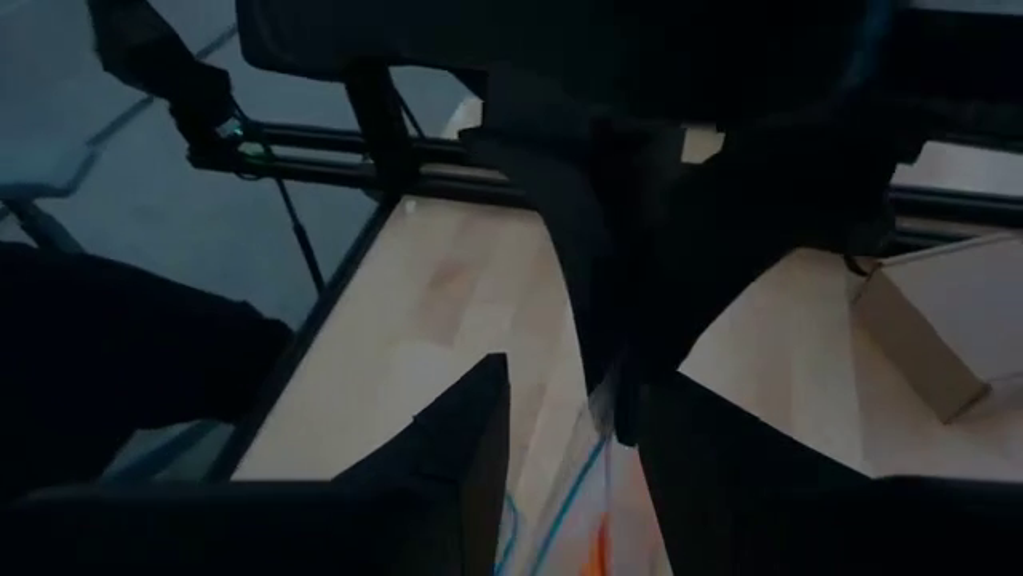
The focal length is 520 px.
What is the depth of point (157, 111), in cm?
227.3
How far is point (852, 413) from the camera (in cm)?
35.6
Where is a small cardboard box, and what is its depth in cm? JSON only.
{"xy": [939, 301], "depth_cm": 34.5}
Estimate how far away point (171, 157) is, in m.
2.03
